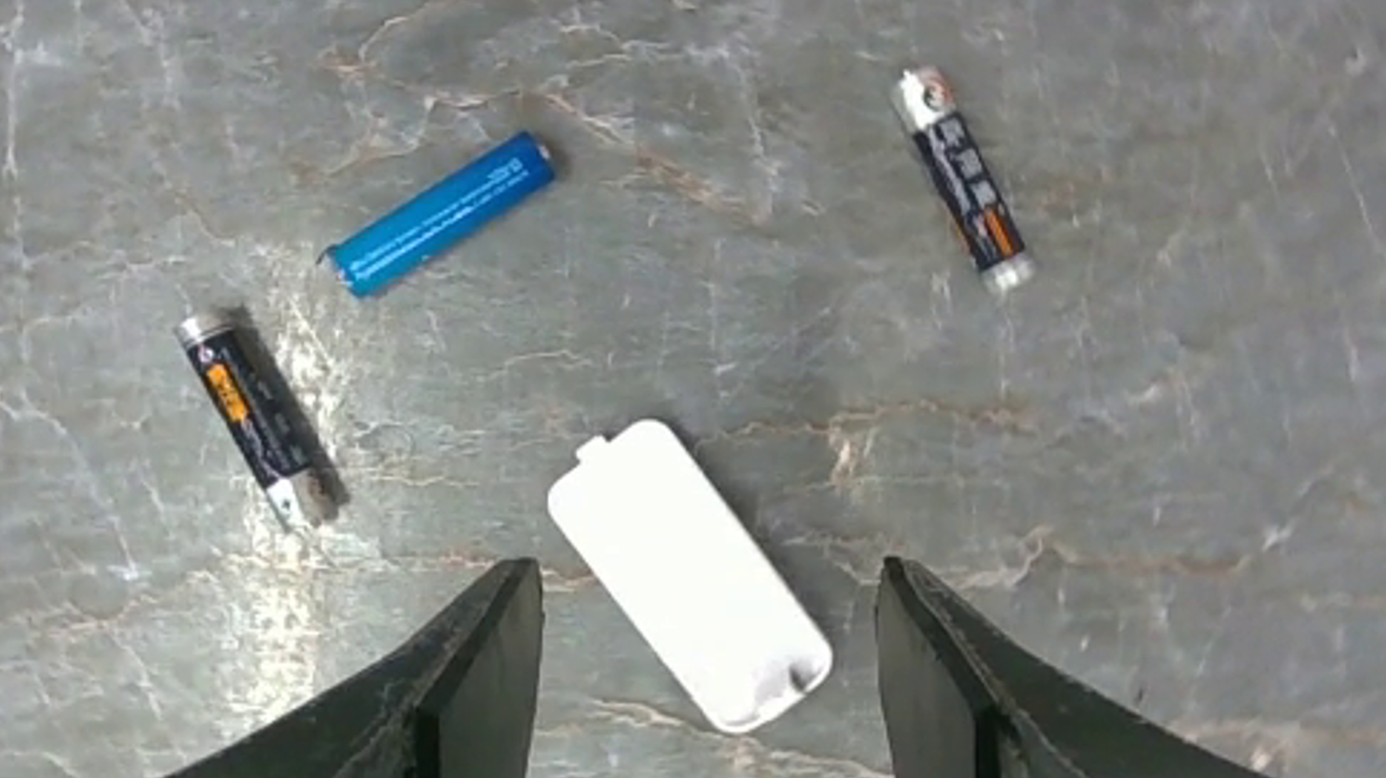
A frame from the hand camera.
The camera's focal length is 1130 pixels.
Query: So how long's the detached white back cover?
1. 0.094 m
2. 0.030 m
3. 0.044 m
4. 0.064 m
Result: 4
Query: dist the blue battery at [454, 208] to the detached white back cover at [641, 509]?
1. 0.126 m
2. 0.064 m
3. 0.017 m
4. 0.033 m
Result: 2
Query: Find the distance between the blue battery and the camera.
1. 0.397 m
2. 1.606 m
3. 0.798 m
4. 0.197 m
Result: 4
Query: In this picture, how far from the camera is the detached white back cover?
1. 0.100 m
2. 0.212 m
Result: 2
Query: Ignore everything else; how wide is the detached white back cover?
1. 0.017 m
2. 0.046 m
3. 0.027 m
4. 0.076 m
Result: 3
